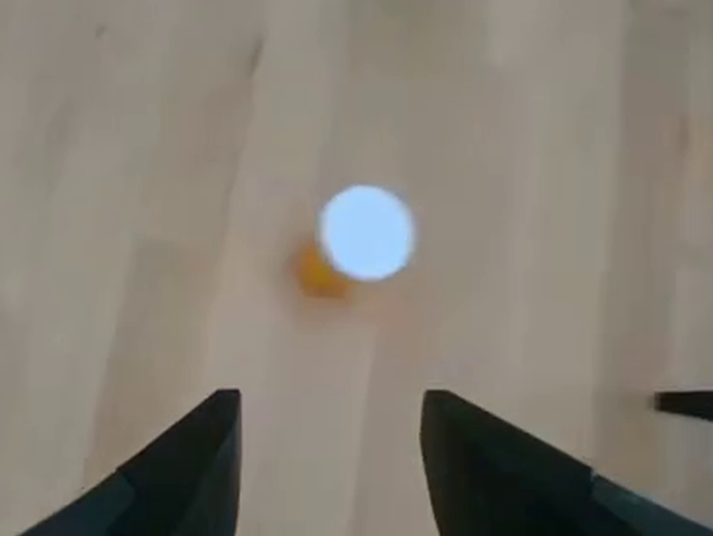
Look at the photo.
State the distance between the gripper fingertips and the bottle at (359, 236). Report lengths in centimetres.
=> 19.3
